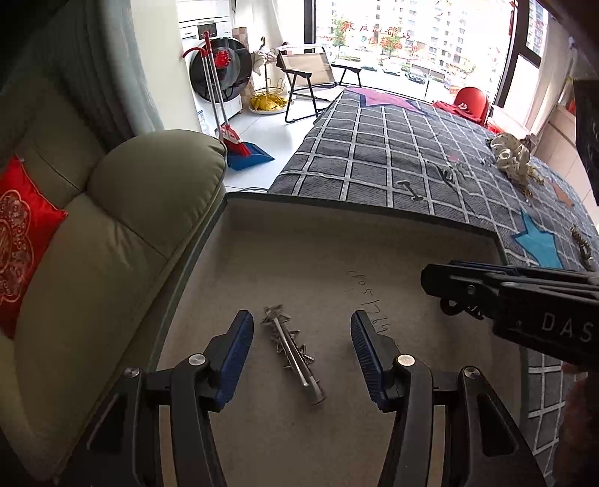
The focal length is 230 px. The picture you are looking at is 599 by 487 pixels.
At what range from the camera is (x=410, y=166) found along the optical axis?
0.744ft

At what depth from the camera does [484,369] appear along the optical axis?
0.10 m

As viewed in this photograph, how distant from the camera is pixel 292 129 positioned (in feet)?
4.55

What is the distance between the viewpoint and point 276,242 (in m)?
0.16

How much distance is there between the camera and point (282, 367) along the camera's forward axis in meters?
0.12

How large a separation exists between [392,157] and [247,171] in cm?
101.8

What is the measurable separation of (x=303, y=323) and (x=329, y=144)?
0.21 m

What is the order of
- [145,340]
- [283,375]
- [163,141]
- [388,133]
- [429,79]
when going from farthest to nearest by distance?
1. [429,79]
2. [163,141]
3. [145,340]
4. [388,133]
5. [283,375]

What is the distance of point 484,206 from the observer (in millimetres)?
195

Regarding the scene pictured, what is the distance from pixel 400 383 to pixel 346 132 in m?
0.29

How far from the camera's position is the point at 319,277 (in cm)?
14.7

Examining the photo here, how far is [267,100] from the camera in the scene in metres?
1.58

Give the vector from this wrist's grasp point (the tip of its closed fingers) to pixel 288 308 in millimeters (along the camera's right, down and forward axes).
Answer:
(-8, -4, 5)

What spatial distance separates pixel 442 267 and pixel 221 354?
0.12 metres

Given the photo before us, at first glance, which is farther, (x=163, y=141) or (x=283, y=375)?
(x=163, y=141)

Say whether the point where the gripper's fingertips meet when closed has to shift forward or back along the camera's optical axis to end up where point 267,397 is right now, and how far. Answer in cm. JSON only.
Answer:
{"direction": "back", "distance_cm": 2.4}

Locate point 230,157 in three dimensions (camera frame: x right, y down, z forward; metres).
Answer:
(-0.367, -0.510, 1.077)

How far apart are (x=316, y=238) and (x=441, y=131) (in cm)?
34.4

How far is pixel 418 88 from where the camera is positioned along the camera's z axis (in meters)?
1.43

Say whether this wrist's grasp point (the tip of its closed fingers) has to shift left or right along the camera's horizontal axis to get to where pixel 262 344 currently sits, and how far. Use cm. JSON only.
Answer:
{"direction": "left", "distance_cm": 2.2}

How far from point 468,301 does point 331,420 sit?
92mm

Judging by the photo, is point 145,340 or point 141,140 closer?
point 145,340

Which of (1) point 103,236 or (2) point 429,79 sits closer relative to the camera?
(1) point 103,236

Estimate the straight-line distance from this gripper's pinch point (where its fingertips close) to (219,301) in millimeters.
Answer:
52

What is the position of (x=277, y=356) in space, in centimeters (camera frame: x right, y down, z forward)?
(-1.3, 5.5, 11.9)

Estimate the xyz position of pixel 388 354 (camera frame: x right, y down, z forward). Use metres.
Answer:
(0.033, 0.037, 0.077)

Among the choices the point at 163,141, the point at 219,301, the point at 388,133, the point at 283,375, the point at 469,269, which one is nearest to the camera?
the point at 469,269
